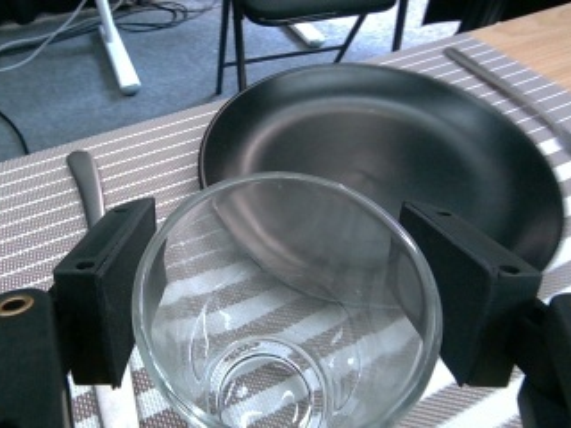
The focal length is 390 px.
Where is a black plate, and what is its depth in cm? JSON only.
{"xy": [370, 127], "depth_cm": 28.1}
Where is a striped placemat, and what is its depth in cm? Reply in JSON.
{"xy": [145, 154], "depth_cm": 28.3}
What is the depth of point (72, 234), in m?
0.238
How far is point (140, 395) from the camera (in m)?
0.180
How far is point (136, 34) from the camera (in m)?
1.639
